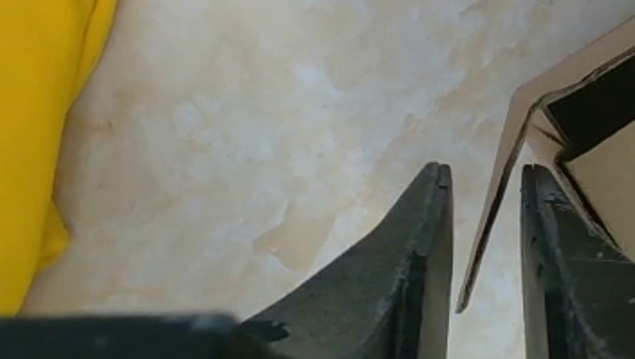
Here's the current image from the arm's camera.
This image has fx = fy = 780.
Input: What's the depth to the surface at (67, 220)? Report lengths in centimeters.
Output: 42.4cm
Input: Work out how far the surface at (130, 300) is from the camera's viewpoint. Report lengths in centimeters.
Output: 41.6cm
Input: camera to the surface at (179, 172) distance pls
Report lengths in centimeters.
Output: 40.8cm
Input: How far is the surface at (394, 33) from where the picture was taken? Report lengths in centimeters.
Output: 37.7cm
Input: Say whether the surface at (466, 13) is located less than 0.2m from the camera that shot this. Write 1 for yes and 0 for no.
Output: 0
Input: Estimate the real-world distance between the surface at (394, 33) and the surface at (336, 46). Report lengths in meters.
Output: 0.029m
